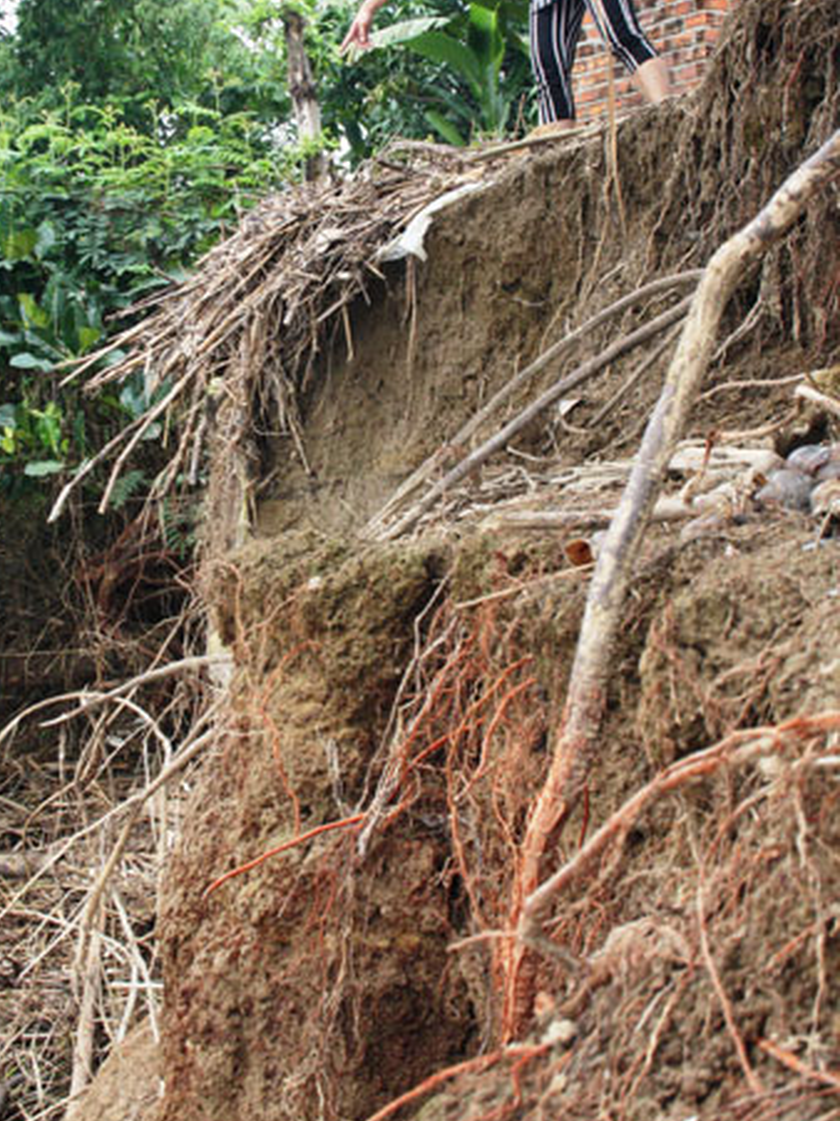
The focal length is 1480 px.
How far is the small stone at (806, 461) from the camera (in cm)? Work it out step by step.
Opposite edges: (786, 459), (830, 459)
Actual size ≈ 7.8 cm
Size in pixels = 830 − 786 = 44 px
Depth = focal length × actual size ÷ size in pixels = 1480 × 7.8 ÷ 44 = 262.4 cm
